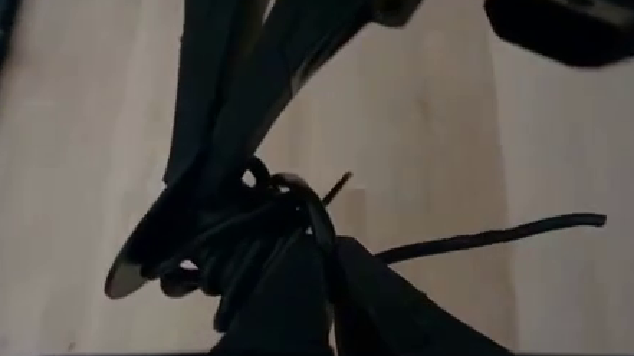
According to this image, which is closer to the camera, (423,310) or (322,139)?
(423,310)

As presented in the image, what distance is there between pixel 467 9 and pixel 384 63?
0.071 metres

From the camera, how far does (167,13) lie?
16.78 inches

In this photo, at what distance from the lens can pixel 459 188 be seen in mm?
307

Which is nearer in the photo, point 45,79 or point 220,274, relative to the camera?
point 220,274

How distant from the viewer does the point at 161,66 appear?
0.407 m

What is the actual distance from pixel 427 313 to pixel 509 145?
263 mm

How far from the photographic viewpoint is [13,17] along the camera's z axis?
1.571ft

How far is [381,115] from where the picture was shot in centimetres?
33.6

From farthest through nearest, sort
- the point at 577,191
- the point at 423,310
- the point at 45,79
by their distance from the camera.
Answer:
the point at 45,79 > the point at 577,191 > the point at 423,310

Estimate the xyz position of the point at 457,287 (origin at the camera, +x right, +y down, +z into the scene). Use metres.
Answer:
(0.085, 0.067, 0.288)

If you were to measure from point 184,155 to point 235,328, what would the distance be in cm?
6.9

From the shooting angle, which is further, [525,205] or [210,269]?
[525,205]

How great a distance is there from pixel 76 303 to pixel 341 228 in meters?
0.220

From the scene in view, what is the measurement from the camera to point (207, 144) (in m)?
0.121

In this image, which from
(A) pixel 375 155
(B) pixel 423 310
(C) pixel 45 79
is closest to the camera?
(B) pixel 423 310

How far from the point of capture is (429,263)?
11.71 inches

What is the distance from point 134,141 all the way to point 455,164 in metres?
0.260

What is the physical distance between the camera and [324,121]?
34.7cm

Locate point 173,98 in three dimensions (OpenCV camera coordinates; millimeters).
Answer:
(-124, -69, 393)

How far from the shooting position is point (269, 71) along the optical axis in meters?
0.114

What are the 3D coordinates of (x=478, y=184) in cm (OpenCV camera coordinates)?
(10.2, 0.4, 30.4)

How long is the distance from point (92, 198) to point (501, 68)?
0.334m
